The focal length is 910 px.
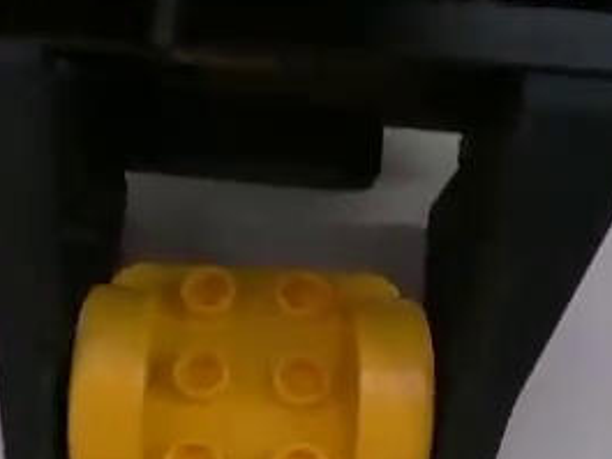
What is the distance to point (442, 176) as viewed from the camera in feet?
0.673

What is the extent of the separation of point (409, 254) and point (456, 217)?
39 mm

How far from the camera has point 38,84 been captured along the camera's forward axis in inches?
4.62

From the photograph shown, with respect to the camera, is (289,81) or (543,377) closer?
(289,81)

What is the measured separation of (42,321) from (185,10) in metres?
0.049

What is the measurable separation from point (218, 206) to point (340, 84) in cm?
7.4

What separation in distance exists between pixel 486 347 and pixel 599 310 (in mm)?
67

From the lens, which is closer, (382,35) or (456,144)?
(382,35)

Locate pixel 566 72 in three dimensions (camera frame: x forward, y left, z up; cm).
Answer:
(11.9, -3.3, 2.0)

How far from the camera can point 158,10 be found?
0.392 ft

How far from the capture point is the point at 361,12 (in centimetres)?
11.8

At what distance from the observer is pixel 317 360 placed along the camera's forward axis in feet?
0.467

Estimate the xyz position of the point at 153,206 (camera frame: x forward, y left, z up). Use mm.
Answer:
(193, 33, 5)

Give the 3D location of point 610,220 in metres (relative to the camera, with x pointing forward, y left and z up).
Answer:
(0.124, -0.040, 0.001)

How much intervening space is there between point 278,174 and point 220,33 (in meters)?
0.057

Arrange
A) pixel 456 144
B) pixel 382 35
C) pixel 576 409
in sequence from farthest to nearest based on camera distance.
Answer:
pixel 456 144 > pixel 576 409 > pixel 382 35

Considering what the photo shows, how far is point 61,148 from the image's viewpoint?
0.410 feet

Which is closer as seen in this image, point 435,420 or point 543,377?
point 435,420

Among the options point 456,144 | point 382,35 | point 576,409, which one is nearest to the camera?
point 382,35

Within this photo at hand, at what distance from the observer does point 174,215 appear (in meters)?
0.192

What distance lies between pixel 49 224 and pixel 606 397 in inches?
4.33

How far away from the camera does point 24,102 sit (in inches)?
4.64

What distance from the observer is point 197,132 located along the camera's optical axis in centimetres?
16.4
